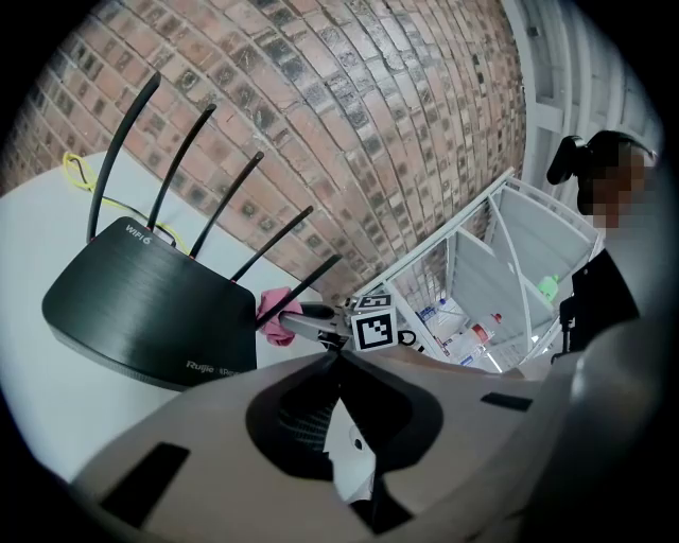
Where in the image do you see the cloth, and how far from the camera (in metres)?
[278,333], 0.270 metres

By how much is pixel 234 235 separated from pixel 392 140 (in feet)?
1.763

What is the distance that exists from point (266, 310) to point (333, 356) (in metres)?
0.203

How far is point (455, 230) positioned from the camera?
65.7cm

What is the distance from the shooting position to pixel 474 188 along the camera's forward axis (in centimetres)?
62.2

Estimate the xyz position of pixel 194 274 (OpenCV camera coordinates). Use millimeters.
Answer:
(-212, 7, 191)

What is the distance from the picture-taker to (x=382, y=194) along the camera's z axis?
49.6cm

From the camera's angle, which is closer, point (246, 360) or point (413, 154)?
point (246, 360)

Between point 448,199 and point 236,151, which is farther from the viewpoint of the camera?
point 448,199

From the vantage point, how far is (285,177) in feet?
1.207

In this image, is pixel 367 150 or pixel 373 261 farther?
pixel 373 261

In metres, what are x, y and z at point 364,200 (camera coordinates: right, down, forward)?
(0.085, -0.222, 0.490)

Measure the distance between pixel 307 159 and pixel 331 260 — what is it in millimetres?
294

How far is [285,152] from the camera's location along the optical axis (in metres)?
0.328

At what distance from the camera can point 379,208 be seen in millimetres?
528

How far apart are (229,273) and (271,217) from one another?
192 mm

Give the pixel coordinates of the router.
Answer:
(138,308)

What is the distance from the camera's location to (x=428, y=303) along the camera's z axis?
4.452 ft

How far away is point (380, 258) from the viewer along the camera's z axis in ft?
2.286
